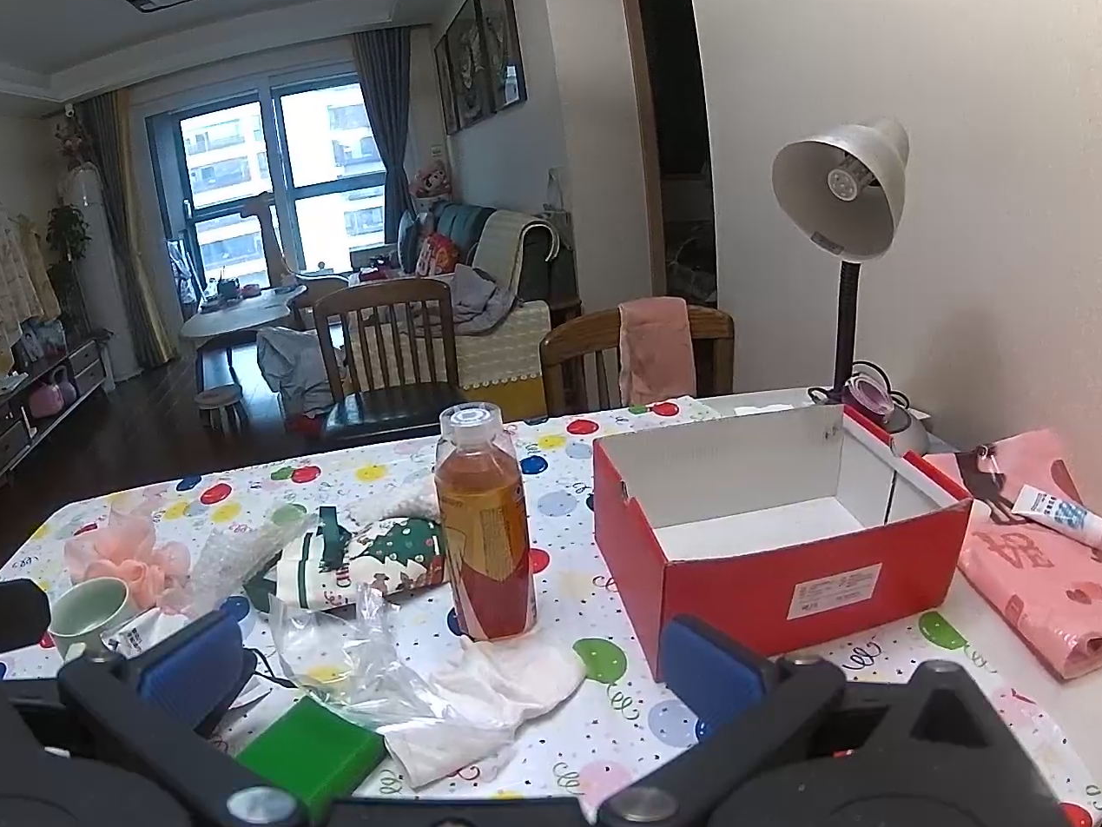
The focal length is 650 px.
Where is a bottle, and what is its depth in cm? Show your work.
Pixel: (476, 461)
Edges: (443, 527), (527, 515)
Apparent size = √((527 − 443)² + (527 − 515)²) = 85 px
Physical size ≈ 6.0 cm
Depth = focal length × physical size ÷ apparent size = 650 × 6.0 ÷ 85 = 45.9 cm
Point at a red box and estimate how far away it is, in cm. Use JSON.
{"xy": [789, 528], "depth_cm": 56.0}
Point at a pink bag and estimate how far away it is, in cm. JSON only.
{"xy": [1012, 559], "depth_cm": 41.6}
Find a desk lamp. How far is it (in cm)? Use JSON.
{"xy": [838, 183], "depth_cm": 49.9}
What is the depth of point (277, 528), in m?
0.683
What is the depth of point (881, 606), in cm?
40.7
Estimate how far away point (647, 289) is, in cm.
223.0
